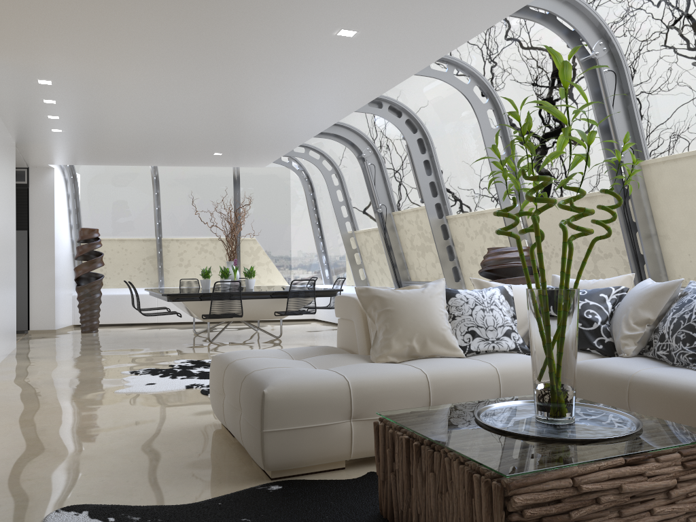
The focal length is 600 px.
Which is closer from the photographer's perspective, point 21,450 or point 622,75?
point 21,450

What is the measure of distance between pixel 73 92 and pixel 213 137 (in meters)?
2.39

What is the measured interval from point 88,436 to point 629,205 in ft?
15.5

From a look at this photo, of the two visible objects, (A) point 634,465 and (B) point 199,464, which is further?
(B) point 199,464

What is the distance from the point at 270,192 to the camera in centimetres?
1218

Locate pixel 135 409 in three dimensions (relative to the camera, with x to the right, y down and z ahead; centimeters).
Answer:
(-160, 112, 453)

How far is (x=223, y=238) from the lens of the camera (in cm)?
1220

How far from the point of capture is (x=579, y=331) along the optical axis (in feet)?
12.6

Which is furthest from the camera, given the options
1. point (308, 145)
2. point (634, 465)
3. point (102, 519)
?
point (308, 145)

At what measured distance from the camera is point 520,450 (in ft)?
6.48

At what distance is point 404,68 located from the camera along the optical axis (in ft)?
18.4

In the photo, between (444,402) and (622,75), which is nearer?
(444,402)

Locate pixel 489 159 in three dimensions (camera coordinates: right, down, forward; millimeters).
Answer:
(1531, -1103, 6545)

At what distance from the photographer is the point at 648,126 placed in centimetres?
505

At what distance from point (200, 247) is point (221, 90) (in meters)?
6.36

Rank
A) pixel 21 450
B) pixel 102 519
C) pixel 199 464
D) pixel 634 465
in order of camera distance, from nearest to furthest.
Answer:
pixel 634 465, pixel 102 519, pixel 199 464, pixel 21 450

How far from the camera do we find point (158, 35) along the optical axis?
4.77 m

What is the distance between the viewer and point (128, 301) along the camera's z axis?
11.7m

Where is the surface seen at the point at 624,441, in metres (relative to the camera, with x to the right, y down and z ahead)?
(0.95, 0.62, 2.07)

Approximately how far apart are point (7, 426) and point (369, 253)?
716 centimetres

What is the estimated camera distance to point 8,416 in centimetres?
435

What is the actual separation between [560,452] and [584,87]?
444cm

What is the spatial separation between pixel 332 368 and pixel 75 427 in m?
1.88
